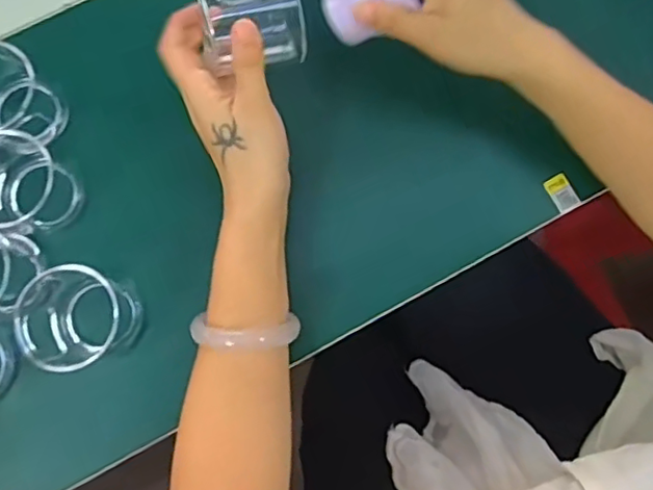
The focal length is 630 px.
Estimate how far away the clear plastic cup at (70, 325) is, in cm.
38.4
